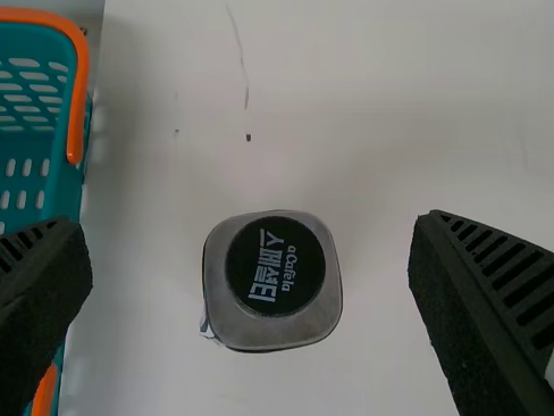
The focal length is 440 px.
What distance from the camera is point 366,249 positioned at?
33.9 cm

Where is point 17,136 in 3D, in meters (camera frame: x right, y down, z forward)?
(-0.288, -0.079, 0.487)

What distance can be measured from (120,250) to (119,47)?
6.88 inches

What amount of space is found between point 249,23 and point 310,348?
27.4cm

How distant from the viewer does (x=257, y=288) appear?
16.6 cm

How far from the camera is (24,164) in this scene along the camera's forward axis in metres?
0.49

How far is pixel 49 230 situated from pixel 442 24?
0.39 m

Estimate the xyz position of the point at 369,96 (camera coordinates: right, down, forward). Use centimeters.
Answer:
(7.8, -9.5, 37.0)

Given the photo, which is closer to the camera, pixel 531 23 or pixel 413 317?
pixel 413 317

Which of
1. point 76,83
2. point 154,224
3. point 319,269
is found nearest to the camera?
point 319,269

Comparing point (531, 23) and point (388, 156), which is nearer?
point (388, 156)

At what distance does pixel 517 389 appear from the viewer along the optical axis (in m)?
0.07

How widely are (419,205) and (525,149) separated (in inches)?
4.17

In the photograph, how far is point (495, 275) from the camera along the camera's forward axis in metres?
0.09

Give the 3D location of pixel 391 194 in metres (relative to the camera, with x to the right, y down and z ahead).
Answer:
(0.090, -0.011, 0.350)

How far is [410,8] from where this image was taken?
0.39 meters

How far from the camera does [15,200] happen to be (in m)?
0.48

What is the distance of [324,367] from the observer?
1.046 feet

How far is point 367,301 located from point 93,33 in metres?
0.45

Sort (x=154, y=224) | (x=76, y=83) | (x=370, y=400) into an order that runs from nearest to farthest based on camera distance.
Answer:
1. (x=76, y=83)
2. (x=370, y=400)
3. (x=154, y=224)

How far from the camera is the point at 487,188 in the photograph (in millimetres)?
354

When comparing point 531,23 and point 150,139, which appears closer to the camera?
point 150,139

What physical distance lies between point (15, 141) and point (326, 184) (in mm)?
366
